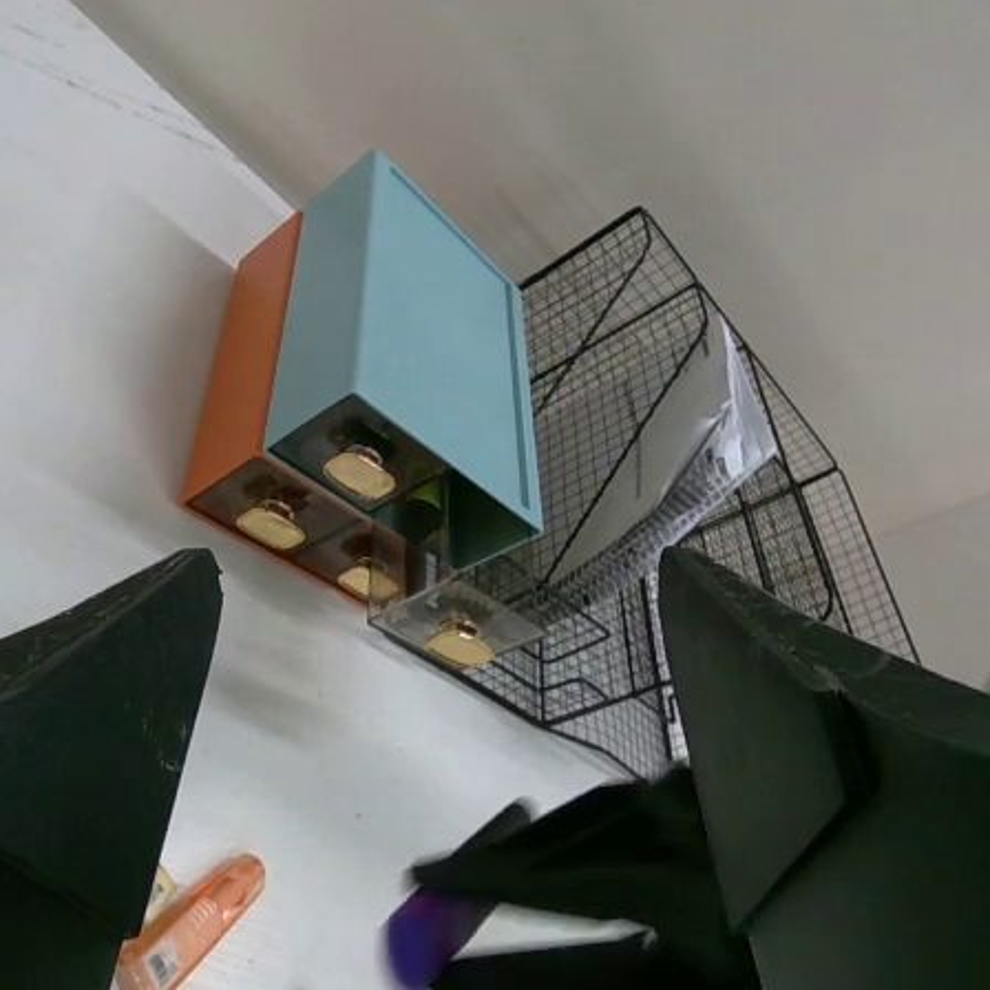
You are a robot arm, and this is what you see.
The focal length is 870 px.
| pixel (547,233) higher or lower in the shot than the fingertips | higher |
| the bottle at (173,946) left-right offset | 0.12 metres to the left |
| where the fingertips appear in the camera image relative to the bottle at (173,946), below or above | above |
